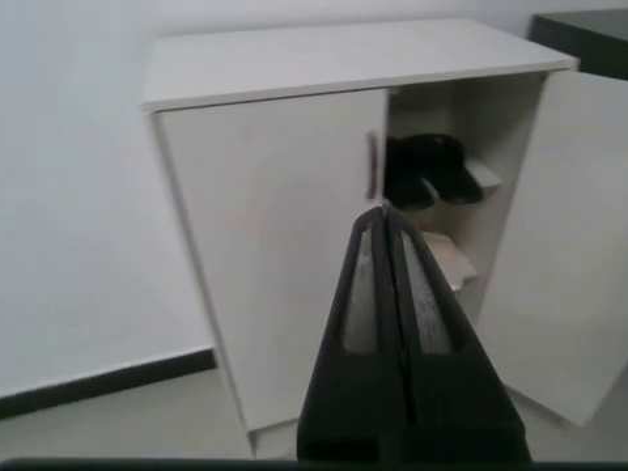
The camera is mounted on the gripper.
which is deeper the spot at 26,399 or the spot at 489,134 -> the spot at 26,399
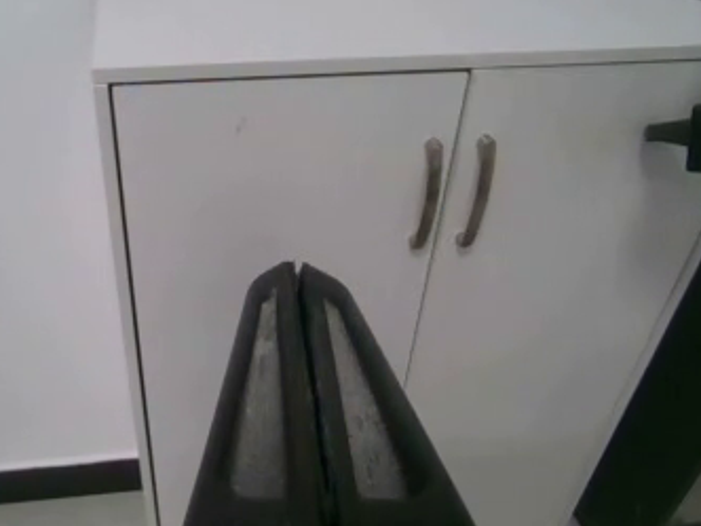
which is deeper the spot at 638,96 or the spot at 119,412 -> the spot at 119,412
